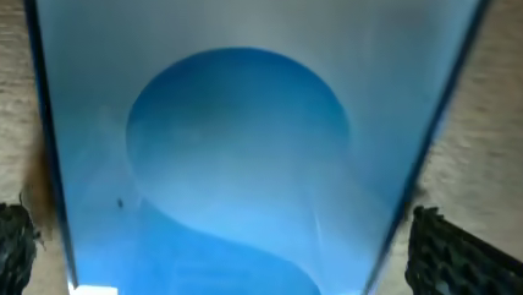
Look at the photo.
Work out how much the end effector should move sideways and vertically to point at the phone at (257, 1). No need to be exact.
That's 0 inches to the right and 2 inches up.
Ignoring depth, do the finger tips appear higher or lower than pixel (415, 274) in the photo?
The finger tips are higher in the photo.
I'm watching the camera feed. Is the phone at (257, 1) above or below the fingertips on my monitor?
The phone at (257, 1) appears above the fingertips in the photo.
